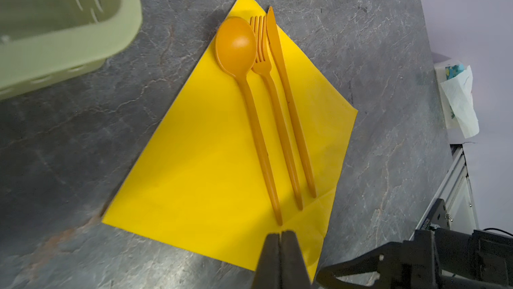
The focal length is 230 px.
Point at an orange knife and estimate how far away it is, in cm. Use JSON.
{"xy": [272, 29], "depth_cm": 23.2}
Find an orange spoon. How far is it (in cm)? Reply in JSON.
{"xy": [236, 38], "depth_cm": 18.5}
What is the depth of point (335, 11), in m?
0.307
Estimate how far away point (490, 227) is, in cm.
63.3
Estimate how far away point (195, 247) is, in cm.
16.9
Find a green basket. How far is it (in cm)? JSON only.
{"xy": [43, 12], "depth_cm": 12.9}
